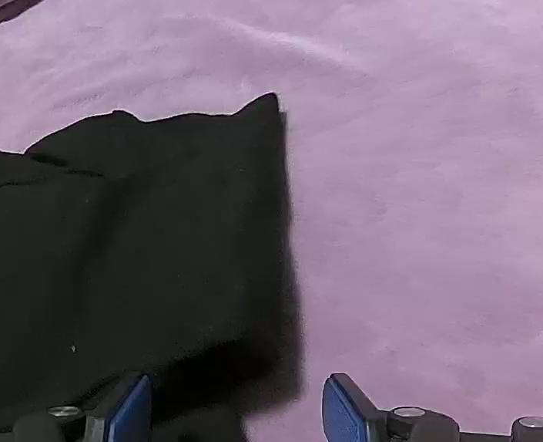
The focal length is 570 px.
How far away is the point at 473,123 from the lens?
224 millimetres

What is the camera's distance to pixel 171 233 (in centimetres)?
23.3

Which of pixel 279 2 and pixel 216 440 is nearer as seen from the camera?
pixel 216 440

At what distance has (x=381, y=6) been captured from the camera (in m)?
0.31

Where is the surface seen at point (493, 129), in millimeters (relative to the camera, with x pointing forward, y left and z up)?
(218, -90, 38)

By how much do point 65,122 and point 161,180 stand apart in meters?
0.14

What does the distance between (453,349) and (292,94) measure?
0.534 ft

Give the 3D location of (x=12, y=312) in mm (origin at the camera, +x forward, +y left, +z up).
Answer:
(239, 117, -41)

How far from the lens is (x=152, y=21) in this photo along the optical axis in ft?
1.37

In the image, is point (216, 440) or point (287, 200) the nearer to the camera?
point (216, 440)

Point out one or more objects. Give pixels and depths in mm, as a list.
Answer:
- once-folded black garment (72, 268): 243 mm

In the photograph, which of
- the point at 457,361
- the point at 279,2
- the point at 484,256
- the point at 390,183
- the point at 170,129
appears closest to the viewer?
the point at 457,361

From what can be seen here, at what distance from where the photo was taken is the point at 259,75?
0.30 metres

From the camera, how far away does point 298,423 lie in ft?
0.53

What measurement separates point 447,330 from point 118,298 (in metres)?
0.12

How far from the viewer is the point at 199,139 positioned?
0.905 ft

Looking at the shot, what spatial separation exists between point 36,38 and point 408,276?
1.598ft

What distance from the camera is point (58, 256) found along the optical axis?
252 millimetres
